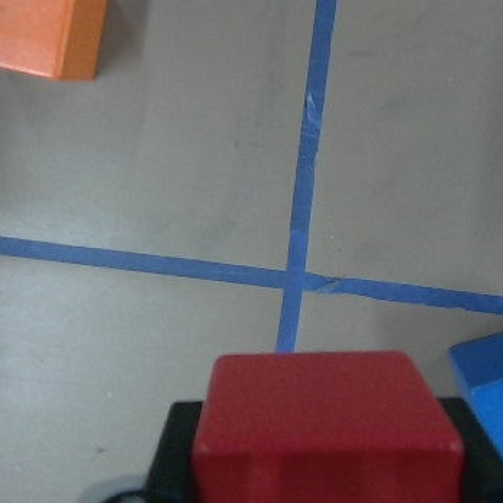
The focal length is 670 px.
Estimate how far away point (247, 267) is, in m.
0.352
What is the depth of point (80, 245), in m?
0.354
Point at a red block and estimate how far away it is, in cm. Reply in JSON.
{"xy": [319, 447], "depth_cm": 12.6}
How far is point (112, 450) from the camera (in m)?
0.370
